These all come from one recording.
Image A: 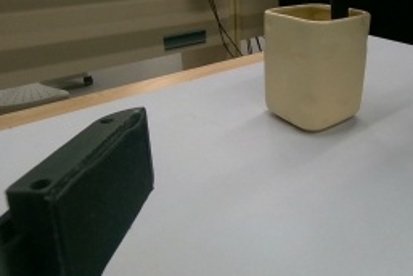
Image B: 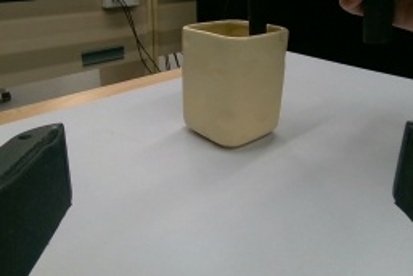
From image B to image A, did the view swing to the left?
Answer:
Yes
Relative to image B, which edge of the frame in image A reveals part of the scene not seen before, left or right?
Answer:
Left
